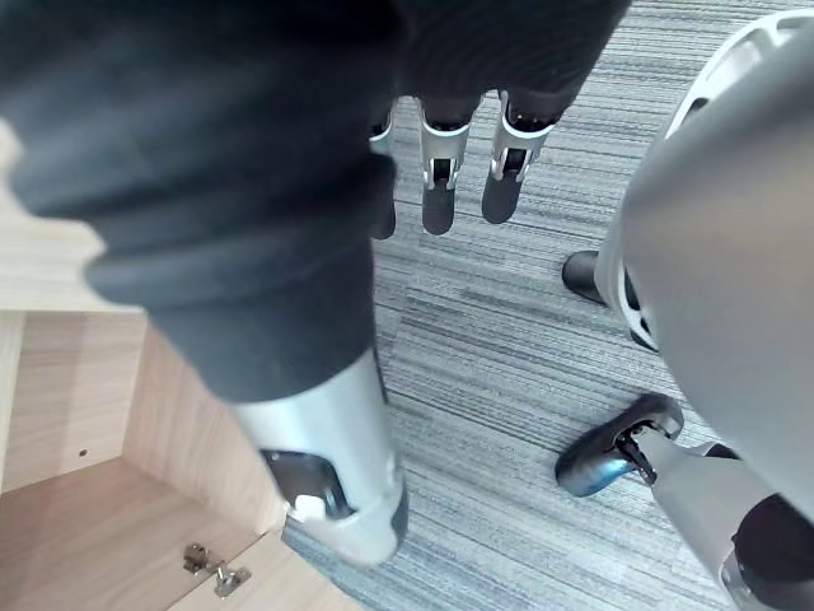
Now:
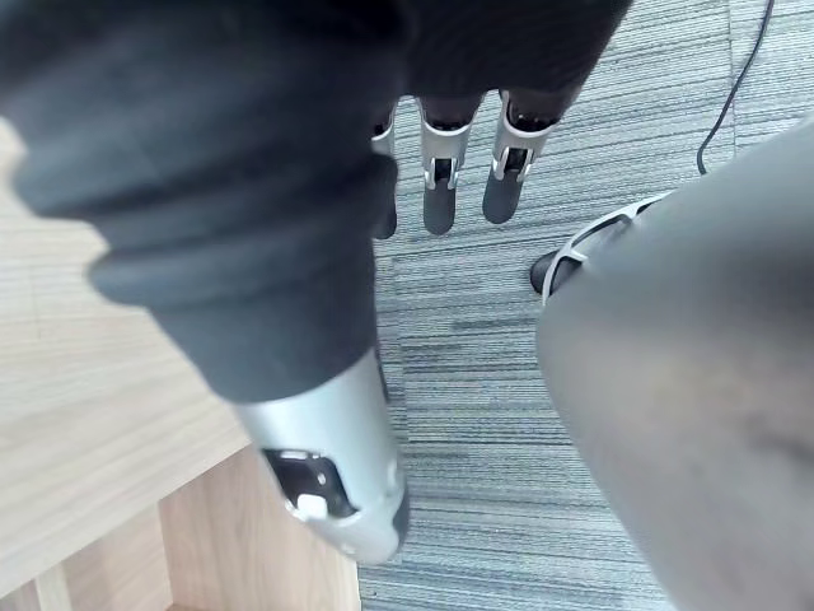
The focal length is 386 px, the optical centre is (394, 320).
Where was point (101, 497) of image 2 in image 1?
[82, 263]
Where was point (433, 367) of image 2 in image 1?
[428, 325]
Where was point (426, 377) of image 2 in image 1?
[418, 332]
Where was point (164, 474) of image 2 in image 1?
hidden
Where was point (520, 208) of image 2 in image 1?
[569, 198]
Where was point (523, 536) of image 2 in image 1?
[454, 513]
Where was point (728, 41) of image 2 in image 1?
out of view
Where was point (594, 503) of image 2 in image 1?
[533, 507]
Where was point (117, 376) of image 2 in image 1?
hidden
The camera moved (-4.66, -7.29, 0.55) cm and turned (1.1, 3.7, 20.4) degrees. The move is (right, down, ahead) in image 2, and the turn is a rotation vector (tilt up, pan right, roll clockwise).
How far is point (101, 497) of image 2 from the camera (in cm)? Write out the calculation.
Match in image 1: (82, 263)
Lens distortion: small
Without the rotation = (82, 263) rotated by (-1.1, -3.7, -20.4) degrees = (40, 391)
Parallax in y = 391 - 497 = -106 px
Pixels from centre = 391 - 320 = 71 px
Depth = (focal length · move down - pixels from centre · move ahead) / parallax = (386 · (-7.29) - 71 · 0.55) / (-106) = (-2813.94 - 39.05) / (-106) = -2852.99 / (-106) = 26.9 cm
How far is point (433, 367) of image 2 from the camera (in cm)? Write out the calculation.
Match in image 1: (428, 325)
Lens distortion: small
Without the rotation = (428, 325) rotated by (-1.1, -3.7, -20.4) degrees = (404, 324)
Parallax in y = 324 - 367 = -43 px
Pixels from centre = 324 - 320 = 4 px
Depth = (focal length · move down - pixels from centre · move ahead) / parallax = (386 · (-7.29) - 4 · 0.55) / (-43) = (-2813.94 - 2.2) / (-43) = -2816.14 / (-43) = 65.5 cm
